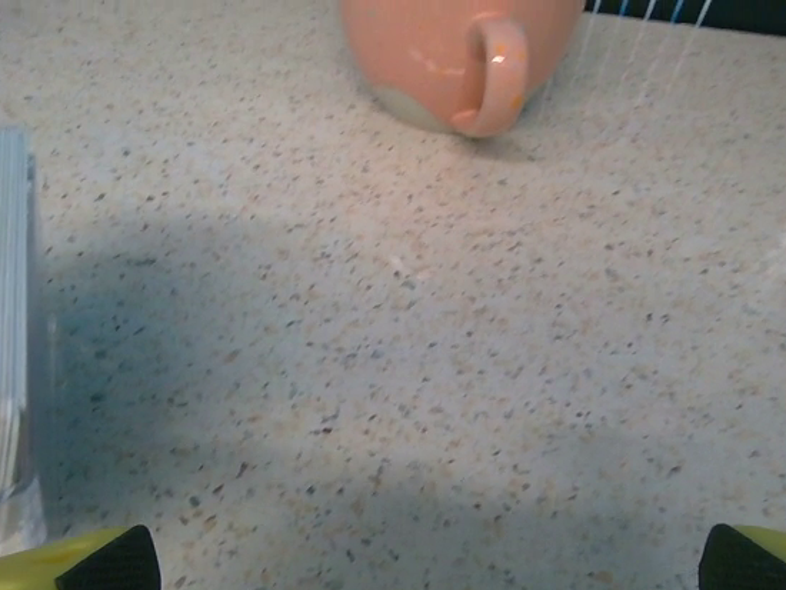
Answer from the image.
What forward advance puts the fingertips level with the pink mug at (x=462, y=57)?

186mm.

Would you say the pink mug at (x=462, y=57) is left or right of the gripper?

Right.

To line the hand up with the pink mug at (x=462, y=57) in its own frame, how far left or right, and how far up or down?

Right 14mm and up 78mm.

